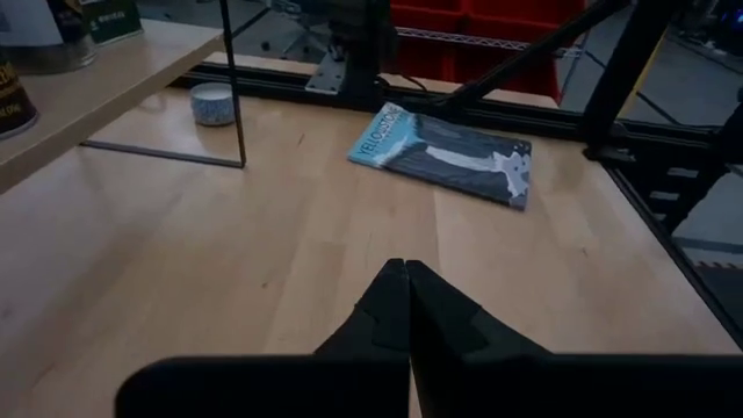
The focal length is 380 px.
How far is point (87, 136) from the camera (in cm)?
19.9
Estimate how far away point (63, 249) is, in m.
0.309
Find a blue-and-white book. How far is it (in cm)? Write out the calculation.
Position in the image: (411, 144)
Edge pixels: (366, 130), (528, 177)
Apparent size = √((528 - 366)² + (177 - 130)²) = 169 px
Physical size ≈ 21.5 cm
Distance = focal length · physical size / apparent size = 380 · 21.5 / 169 = 48.3 cm
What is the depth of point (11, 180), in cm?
16.2
